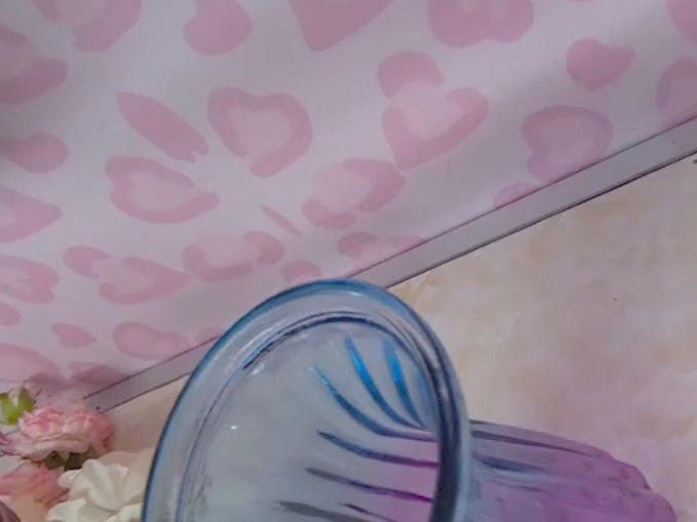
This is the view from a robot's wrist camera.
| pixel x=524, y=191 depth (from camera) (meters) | 0.46 |
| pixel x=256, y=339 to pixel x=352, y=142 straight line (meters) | 0.25 |
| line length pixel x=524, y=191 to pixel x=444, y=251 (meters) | 0.07 |
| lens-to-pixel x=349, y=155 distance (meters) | 0.44 |
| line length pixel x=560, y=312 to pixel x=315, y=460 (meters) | 0.23 |
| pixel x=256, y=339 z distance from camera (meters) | 0.20 |
